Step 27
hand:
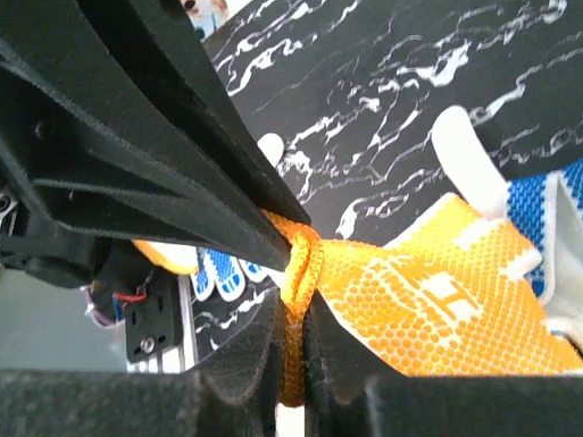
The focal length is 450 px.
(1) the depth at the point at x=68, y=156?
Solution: 13.2 cm
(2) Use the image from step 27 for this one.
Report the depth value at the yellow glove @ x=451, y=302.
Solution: 17.8 cm
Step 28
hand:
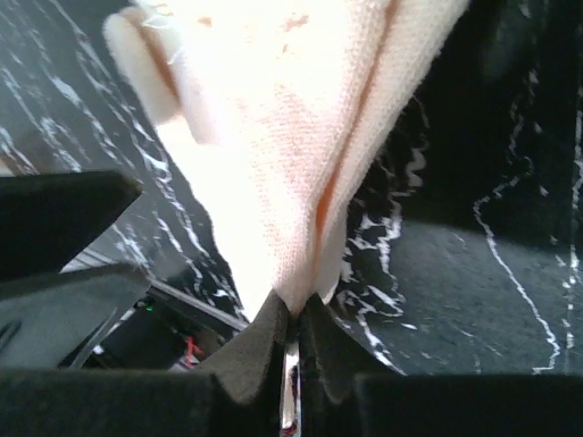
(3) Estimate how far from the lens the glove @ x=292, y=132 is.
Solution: 12.2 cm
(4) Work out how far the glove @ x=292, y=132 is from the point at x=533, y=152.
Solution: 6.0 cm
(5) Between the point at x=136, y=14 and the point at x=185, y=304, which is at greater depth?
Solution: The point at x=185, y=304
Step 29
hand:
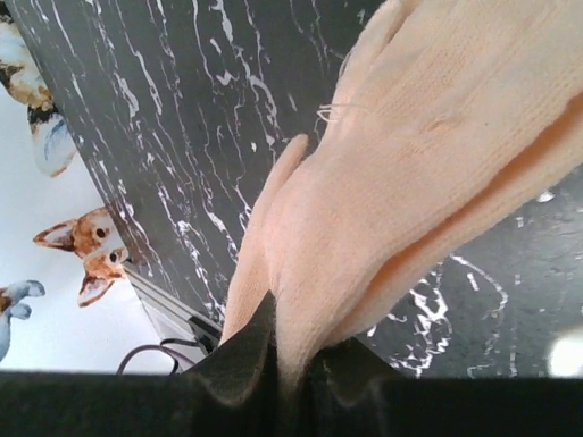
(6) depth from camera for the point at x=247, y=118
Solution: 30.1 cm
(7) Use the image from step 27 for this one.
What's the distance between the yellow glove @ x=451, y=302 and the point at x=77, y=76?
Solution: 15.2 cm
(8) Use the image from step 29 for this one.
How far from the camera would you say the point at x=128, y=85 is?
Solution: 40.6 cm
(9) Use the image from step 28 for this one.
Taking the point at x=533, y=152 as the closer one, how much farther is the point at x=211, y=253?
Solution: 17.4 cm
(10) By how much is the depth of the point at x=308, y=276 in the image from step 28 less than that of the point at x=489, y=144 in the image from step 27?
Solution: 17.0 cm
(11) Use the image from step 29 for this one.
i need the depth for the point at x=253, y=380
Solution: 7.0 cm
